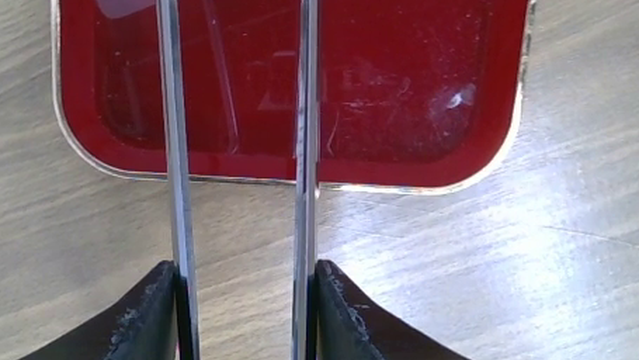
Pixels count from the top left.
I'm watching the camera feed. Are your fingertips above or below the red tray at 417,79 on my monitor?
The fingertips appear below the red tray at 417,79 in the frame.
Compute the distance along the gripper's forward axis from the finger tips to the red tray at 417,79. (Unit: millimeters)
Estimated 88 mm.
